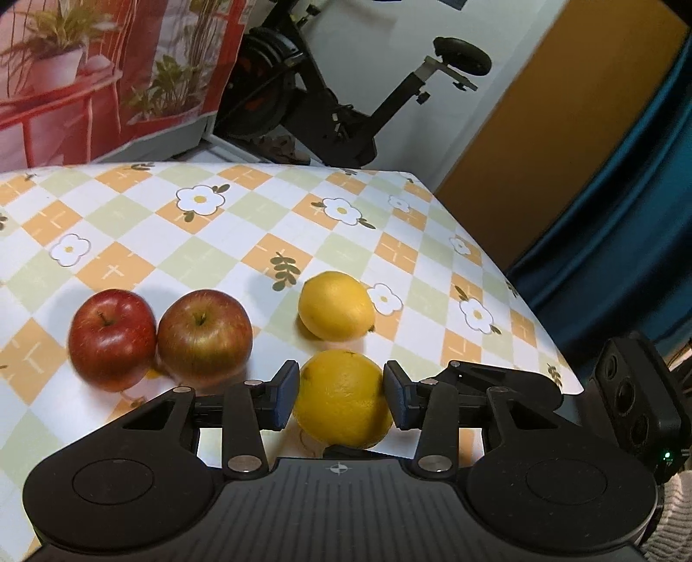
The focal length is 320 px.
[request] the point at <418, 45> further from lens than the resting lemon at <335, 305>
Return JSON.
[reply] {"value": true}
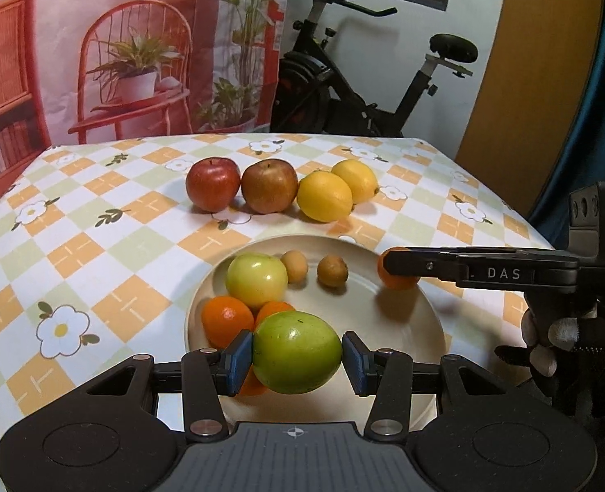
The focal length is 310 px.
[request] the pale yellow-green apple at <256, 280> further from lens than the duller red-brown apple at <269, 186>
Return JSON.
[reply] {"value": false}
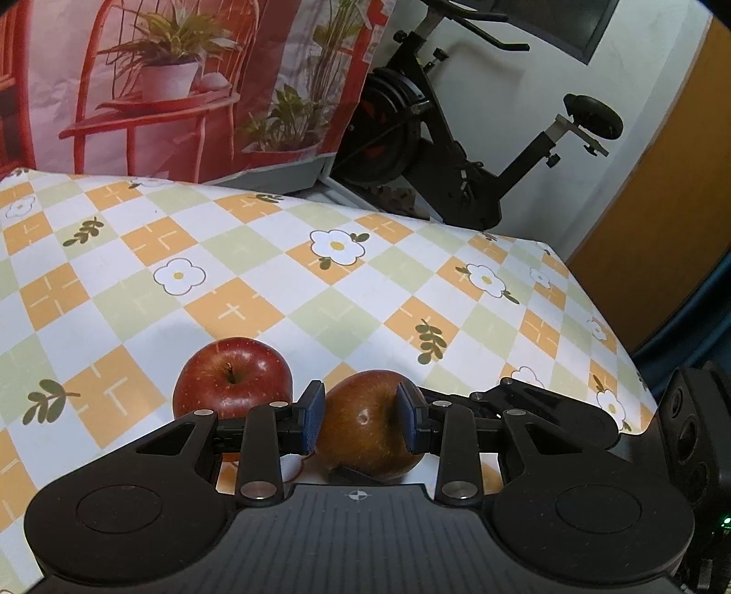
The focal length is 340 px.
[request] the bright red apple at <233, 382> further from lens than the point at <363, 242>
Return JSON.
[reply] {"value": false}
